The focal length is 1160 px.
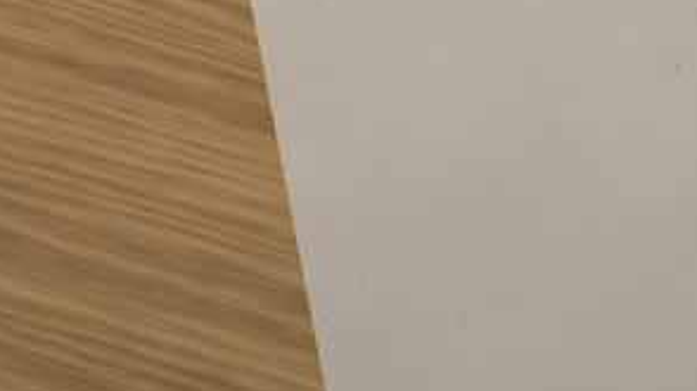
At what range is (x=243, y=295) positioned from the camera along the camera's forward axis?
1.605 ft

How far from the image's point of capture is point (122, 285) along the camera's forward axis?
0.504m

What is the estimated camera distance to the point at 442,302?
18.27 inches

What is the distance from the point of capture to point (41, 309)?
0.520 m

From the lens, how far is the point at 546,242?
1.449ft

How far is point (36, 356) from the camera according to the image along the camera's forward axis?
530mm

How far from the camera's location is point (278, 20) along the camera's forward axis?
43.7cm

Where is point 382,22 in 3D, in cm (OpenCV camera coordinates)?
(1.3, -6.4, 42.6)

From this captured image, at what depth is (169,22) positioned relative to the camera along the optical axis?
0.451 m

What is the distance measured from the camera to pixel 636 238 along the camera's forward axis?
431 mm

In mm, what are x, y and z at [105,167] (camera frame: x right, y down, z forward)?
(-98, -12, 484)
